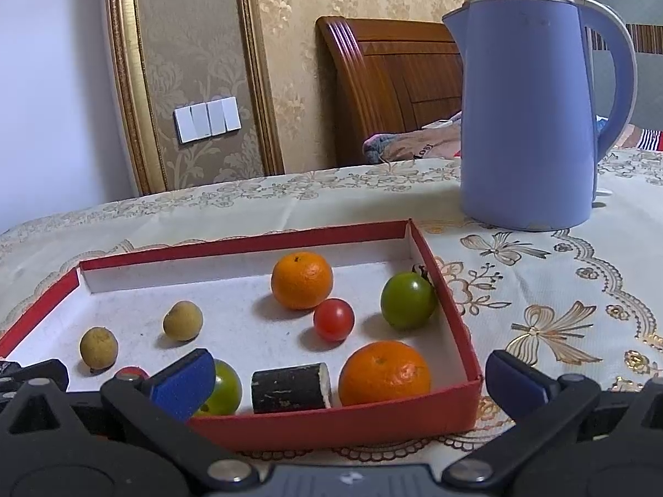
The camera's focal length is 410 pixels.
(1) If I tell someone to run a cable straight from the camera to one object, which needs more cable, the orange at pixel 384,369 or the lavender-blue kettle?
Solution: the lavender-blue kettle
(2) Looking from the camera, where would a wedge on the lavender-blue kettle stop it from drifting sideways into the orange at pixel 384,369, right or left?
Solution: left
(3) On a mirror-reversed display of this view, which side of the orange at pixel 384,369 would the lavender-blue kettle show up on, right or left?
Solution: left
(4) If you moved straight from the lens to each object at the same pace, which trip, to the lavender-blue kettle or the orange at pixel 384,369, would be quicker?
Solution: the orange
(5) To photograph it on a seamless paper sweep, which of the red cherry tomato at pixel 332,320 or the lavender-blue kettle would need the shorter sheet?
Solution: the red cherry tomato
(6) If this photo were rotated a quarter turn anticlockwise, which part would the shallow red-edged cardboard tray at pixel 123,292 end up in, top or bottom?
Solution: bottom
